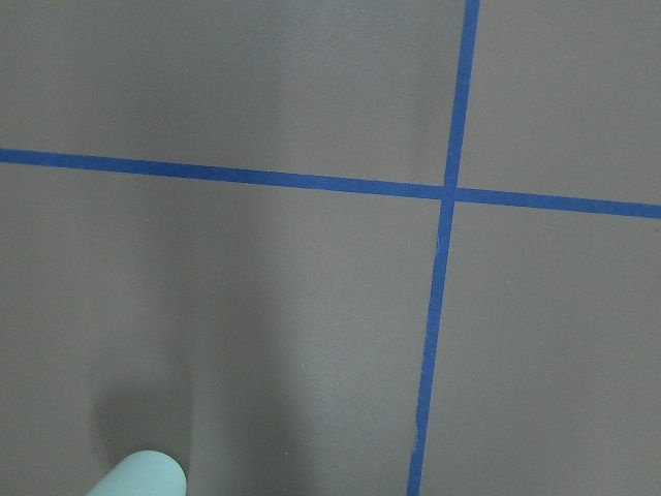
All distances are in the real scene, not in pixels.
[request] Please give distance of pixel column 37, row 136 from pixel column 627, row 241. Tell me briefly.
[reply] My estimate is 44.3 cm.
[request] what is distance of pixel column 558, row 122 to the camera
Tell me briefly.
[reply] Somewhere near 34.7 cm.
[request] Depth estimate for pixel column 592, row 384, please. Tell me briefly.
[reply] It's about 37.7 cm away.
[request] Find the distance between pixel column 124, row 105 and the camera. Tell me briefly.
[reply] The camera is 34.1 cm from pixel column 124, row 105.
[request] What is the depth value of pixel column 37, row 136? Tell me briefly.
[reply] Maybe 34.3 cm.
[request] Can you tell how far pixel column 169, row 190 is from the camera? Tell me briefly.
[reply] Estimated at 34.9 cm.
